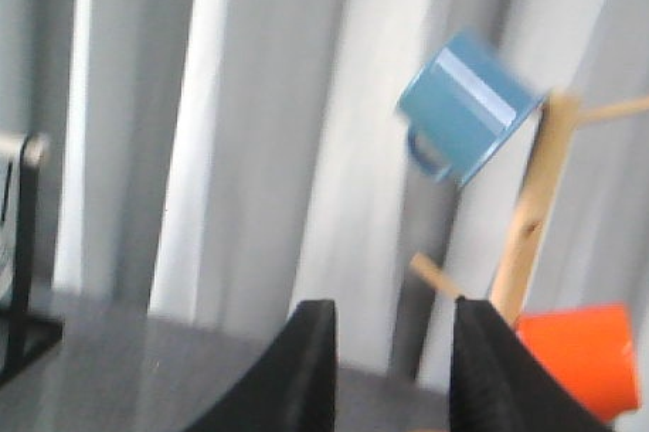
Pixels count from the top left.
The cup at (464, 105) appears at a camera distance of 42.3 centimetres.
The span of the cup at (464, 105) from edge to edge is 8.9 centimetres.
